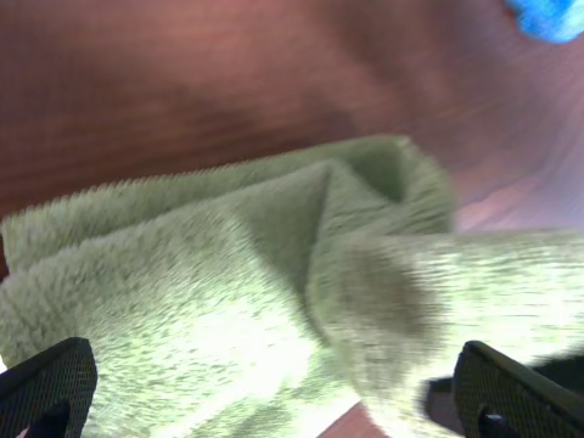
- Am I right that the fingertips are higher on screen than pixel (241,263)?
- No.
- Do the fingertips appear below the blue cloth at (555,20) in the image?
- Yes.
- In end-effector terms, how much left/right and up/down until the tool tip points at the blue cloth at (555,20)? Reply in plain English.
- To face the blue cloth at (555,20) head-on, the hand should translate 23.0 centimetres right and 7.8 centimetres up.
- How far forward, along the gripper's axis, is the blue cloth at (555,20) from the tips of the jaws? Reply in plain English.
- Measured along the approach axis, the fingertips are short of the blue cloth at (555,20) by 28.5 centimetres.
